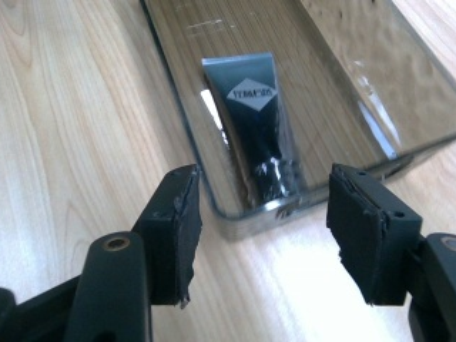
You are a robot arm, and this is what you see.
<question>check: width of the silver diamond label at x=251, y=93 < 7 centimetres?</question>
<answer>Yes.</answer>
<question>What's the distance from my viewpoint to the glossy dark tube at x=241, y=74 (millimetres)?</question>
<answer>The depth is 246 millimetres.</answer>
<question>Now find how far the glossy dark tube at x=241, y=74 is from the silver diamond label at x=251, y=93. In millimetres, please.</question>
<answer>approx 24 millimetres</answer>
